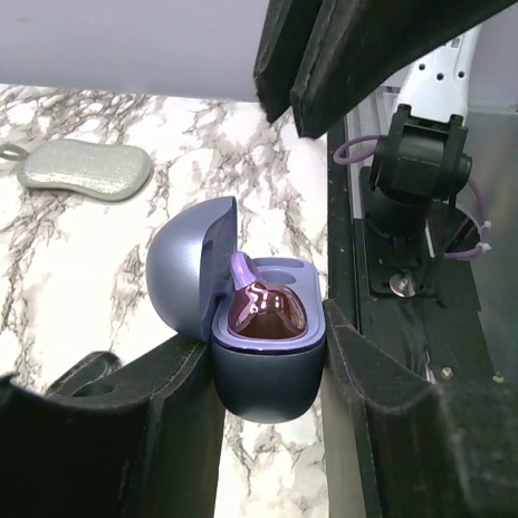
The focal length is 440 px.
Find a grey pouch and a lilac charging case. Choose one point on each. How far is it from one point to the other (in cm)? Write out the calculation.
Grey pouch: pixel (107, 172), depth ≈ 52.0 cm
Lilac charging case: pixel (266, 377), depth ≈ 9.5 cm
Difference in the image plane ≈ 25.0 cm
Depth difference = 52.0 - 9.5 = 42.5 cm
Total distance = √(difference in the image plane² + depth difference²) = √(25.0² + 42.5²) = 49.3 cm
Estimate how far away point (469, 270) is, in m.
0.478
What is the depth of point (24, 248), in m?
0.461
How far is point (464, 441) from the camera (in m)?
0.033
